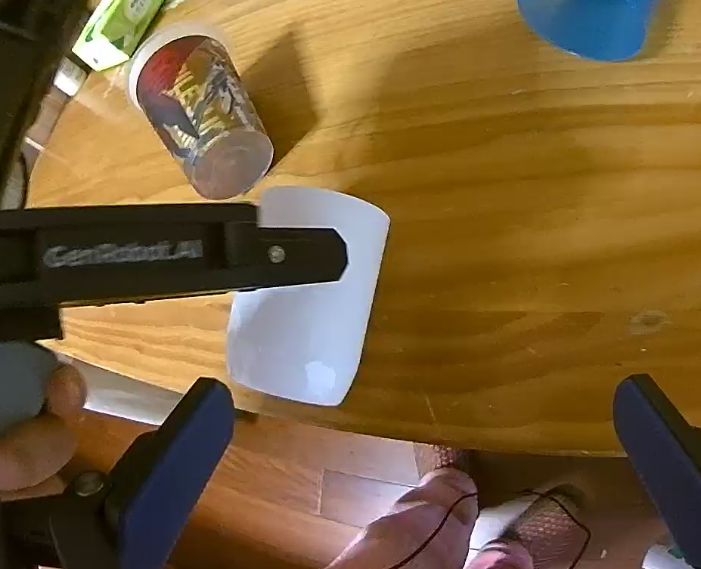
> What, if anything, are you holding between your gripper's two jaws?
Nothing is held between the jaws.
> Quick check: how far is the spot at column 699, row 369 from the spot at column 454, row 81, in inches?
7.8 in
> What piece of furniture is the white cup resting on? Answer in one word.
Table
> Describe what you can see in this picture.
A wooden table with a white cup, a clear cup with a colourful printed design and part of a blue object on it, seen past the dark gripper parts, with a person's hand at the left and legs below the table edge.
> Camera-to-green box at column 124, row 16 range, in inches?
17.5 in
